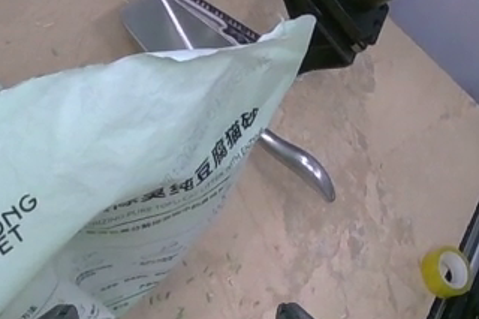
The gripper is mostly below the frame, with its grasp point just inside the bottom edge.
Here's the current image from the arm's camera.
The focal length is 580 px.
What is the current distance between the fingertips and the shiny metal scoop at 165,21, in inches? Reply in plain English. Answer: The gap between the jaw tips and the shiny metal scoop at 165,21 is about 15.7 inches.
